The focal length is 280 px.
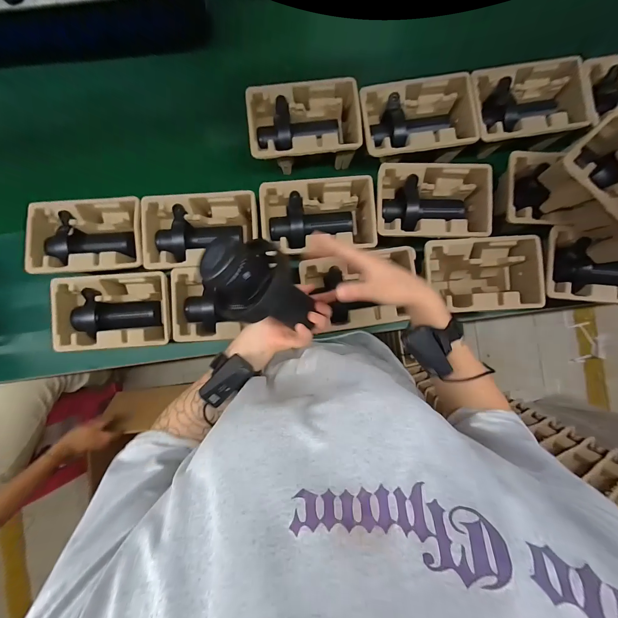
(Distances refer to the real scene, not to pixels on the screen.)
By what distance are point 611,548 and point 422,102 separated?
0.710 meters

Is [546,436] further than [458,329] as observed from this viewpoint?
Yes

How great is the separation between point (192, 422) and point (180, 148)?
2.451 feet

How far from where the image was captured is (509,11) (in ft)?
2.732

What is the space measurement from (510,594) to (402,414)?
4.62 inches

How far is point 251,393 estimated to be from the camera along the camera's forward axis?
33.3 cm

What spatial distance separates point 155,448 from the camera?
0.340 meters

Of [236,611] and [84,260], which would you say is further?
[84,260]

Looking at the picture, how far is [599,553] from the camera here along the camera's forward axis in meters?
0.163

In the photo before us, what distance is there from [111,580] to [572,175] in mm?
708

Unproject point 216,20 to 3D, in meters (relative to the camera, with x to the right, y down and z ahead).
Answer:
(-0.223, -0.695, 0.664)

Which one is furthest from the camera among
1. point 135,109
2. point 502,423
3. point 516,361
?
point 516,361

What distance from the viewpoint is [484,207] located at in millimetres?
552

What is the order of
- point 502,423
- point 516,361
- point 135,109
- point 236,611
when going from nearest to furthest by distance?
point 236,611 → point 502,423 → point 135,109 → point 516,361

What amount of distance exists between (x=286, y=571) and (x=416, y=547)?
0.073 m

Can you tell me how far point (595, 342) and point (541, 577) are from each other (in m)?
1.703

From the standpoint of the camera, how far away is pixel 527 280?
56.9 centimetres

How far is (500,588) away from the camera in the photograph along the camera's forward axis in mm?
142

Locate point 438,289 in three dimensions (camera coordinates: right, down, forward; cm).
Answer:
(30.7, -4.7, 65.4)

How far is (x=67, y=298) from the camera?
0.561 m

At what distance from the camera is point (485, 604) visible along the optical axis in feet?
0.450

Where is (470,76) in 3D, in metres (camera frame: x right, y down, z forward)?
(0.319, -0.461, 0.547)
